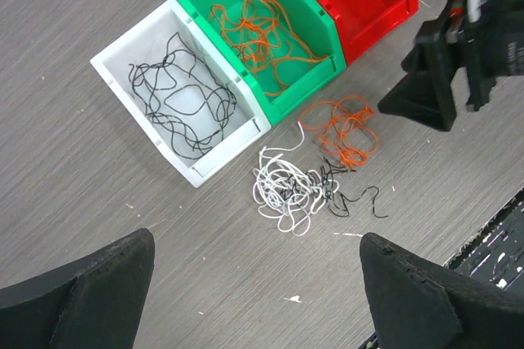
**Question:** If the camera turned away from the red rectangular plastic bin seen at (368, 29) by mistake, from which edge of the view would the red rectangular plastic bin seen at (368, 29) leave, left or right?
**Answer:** Right.

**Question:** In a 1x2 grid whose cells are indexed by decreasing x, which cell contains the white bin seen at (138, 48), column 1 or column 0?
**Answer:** Column 1.

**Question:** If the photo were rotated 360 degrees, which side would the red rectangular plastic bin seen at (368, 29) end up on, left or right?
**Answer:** Right.

